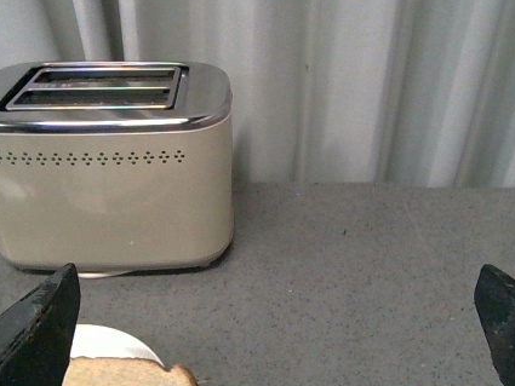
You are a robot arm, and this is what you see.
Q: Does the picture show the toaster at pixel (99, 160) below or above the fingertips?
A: The toaster at pixel (99, 160) appears above the fingertips in the picture.
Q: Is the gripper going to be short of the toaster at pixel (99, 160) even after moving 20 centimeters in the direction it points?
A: Yes.
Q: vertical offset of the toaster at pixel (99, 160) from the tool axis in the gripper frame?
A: It's 13.3 centimeters down.
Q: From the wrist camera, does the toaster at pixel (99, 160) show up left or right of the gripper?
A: Left for the toaster at pixel (99, 160).
